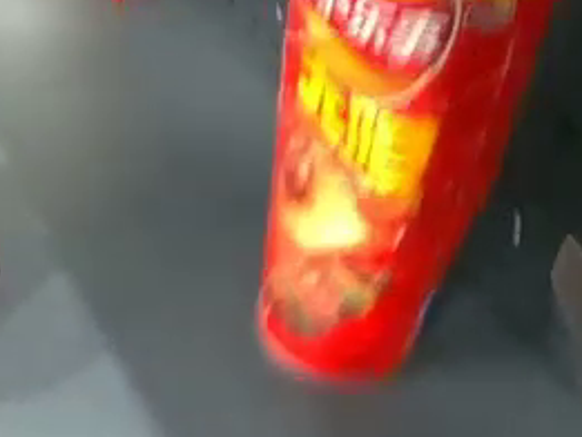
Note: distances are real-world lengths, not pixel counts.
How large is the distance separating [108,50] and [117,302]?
17.0 centimetres

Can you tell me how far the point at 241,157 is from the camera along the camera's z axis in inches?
14.37

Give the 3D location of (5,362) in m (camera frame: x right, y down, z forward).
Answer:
(-0.117, 0.059, 0.285)

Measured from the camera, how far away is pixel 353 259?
234 mm

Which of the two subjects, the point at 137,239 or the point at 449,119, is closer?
the point at 449,119

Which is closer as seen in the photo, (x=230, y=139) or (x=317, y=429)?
(x=317, y=429)

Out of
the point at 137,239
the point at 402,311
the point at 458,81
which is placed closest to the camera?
the point at 458,81

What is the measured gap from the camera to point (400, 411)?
28.3 cm

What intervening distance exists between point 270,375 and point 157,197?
10.7 centimetres

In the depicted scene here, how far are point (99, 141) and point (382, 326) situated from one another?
0.604 ft

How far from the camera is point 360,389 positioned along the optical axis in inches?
11.35

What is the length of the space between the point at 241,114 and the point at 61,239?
116mm

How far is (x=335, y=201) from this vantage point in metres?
0.220

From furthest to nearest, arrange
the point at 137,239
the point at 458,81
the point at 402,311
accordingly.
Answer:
1. the point at 137,239
2. the point at 402,311
3. the point at 458,81

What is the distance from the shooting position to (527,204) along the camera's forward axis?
283 mm

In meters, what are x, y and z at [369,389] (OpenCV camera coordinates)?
(0.030, 0.068, 0.288)

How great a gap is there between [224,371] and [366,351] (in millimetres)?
59

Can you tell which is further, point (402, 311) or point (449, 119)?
point (402, 311)

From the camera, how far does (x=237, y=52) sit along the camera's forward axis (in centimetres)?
41.4

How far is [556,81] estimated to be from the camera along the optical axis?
0.252 metres

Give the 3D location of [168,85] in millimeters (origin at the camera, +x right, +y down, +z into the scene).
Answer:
(-67, -71, 394)

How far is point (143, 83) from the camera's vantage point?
39.5cm

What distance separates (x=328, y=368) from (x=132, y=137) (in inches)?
6.40
